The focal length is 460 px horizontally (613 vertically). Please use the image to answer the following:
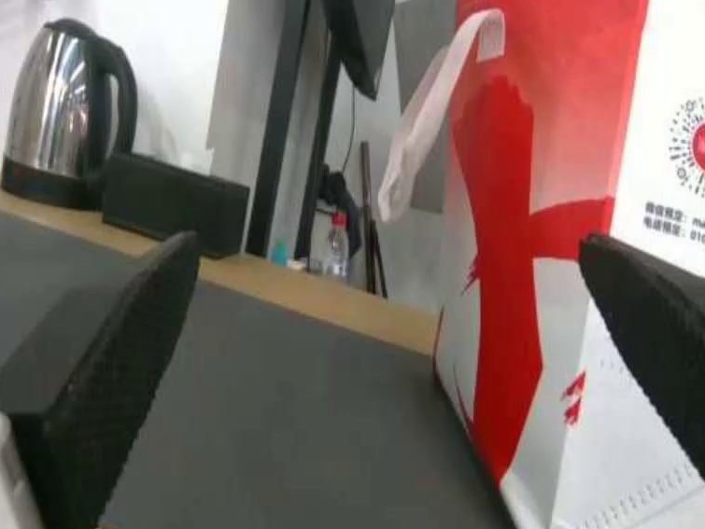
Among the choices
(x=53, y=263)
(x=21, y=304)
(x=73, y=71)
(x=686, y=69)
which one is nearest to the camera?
(x=686, y=69)

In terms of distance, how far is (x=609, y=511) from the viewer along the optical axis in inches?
11.72

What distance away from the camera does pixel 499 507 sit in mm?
340

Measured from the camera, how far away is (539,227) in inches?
12.39

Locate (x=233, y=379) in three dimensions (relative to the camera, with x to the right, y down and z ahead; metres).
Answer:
(-0.104, 0.075, 0.395)

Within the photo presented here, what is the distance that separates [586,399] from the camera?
0.29 m

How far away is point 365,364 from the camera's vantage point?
537 mm

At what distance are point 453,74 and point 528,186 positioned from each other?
0.08m

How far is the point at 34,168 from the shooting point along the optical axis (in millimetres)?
756

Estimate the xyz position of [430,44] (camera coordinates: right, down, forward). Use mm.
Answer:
(283, -609, 1654)

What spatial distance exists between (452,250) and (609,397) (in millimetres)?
166

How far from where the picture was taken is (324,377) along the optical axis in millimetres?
463

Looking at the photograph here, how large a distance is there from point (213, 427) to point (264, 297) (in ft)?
1.14

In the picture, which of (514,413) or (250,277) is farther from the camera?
(250,277)

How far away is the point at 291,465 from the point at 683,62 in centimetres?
31.5

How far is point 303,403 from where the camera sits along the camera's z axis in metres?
0.40

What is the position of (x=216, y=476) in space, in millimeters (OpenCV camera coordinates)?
(-83, 96, 275)

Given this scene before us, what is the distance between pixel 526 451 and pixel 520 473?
14 mm

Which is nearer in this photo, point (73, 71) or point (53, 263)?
point (53, 263)

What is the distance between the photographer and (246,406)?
1.189 feet

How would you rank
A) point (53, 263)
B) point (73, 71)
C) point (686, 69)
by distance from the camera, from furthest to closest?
point (73, 71) > point (53, 263) > point (686, 69)

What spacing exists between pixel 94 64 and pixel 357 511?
761 millimetres

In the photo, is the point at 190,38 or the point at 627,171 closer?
the point at 627,171
